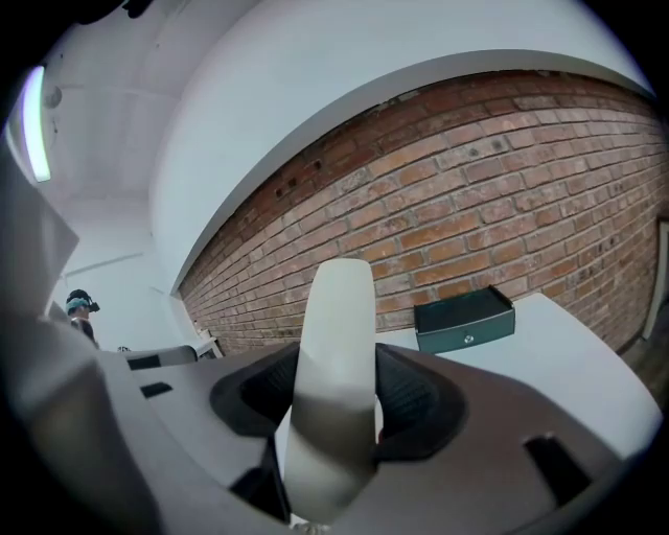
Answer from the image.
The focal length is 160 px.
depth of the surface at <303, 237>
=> The camera is 22.8 inches from the surface at <303, 237>.
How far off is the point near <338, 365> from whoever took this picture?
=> 3.2 inches or so.
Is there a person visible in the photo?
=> Yes, there is.
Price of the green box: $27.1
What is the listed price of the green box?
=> $27.1
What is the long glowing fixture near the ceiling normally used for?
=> It is used to light up the room.
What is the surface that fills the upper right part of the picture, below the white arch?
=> It is a brick wall.
